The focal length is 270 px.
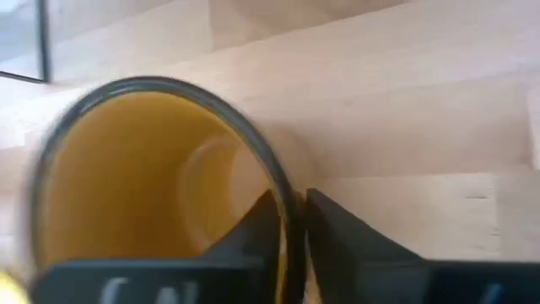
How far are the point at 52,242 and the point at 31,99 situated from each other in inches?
9.54

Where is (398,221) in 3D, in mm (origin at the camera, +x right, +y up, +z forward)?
(71, -39, 149)

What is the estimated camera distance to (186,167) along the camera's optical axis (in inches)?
6.56

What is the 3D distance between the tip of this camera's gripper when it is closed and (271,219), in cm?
3.6

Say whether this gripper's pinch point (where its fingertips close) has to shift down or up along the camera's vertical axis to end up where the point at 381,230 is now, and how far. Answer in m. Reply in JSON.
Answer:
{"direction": "down", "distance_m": 0.026}

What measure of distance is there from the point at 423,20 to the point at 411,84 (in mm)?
35

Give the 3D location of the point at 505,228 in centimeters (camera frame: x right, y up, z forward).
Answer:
(11.6, -3.8, 13.2)

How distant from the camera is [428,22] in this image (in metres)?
0.14

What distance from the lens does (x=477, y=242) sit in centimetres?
13.6

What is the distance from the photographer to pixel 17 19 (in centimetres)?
28.3

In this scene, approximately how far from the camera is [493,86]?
0.440 feet

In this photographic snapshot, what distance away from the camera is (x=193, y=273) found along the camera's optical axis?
3.4 centimetres

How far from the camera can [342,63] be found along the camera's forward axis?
0.16 metres

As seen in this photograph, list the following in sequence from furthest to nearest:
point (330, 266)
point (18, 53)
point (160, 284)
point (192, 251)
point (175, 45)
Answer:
point (18, 53)
point (175, 45)
point (192, 251)
point (330, 266)
point (160, 284)

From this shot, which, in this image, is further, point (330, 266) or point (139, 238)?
point (139, 238)

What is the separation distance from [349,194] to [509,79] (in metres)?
0.10

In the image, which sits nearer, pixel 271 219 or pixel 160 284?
pixel 160 284

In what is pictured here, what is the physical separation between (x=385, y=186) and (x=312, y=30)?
0.10 m

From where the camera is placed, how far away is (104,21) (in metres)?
0.24

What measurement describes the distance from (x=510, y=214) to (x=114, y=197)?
0.19m

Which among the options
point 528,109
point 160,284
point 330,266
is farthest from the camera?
point 528,109

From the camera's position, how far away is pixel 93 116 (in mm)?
106

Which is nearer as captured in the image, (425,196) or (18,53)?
(425,196)

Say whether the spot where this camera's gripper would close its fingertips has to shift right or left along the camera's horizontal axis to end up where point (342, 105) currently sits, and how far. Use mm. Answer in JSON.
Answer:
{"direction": "right", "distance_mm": 32}

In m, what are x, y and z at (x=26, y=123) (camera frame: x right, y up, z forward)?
(-0.250, 0.028, 0.277)

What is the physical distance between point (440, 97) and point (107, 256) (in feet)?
0.60

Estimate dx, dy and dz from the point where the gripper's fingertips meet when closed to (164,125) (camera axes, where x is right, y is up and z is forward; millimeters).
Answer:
(-61, 31, 22)
